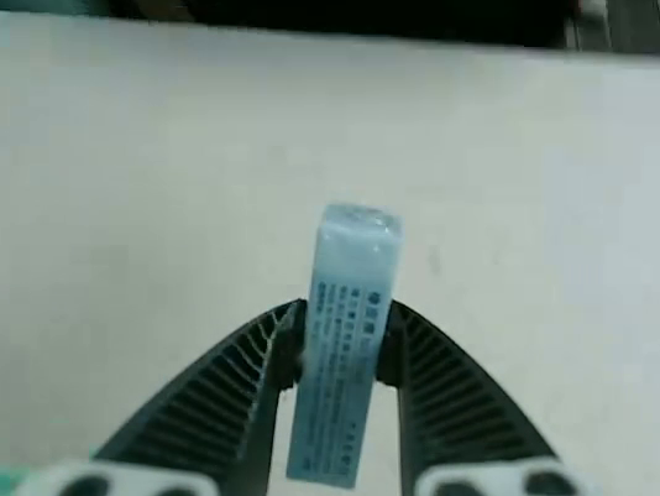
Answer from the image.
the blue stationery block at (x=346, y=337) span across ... 1.7 cm
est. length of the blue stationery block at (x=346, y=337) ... 7.0 cm
